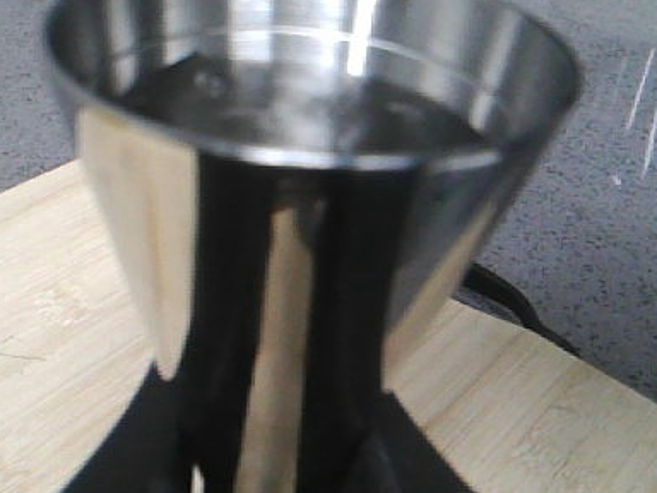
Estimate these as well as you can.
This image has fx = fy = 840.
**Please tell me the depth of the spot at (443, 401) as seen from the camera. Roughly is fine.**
Around 25 centimeters

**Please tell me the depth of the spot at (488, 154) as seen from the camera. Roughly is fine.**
Around 6 centimeters

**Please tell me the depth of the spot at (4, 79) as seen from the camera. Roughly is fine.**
Around 41 centimeters

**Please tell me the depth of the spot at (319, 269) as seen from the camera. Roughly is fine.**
Around 7 centimeters

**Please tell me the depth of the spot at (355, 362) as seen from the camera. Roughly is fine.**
Around 8 centimeters

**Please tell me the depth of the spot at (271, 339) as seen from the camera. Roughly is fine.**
Around 7 centimeters

